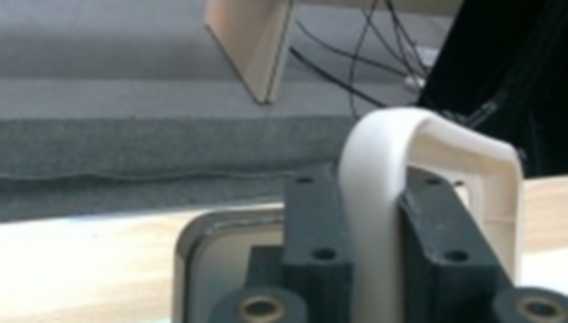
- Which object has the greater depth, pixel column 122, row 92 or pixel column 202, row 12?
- pixel column 202, row 12
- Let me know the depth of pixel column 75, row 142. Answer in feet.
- roughly 4.9 feet
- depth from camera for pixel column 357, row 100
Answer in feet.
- roughly 6.5 feet
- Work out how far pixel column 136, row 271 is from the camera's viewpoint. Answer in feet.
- roughly 1.1 feet
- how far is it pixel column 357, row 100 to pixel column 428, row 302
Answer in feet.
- roughly 6.3 feet
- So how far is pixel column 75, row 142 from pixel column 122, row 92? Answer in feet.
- roughly 0.9 feet
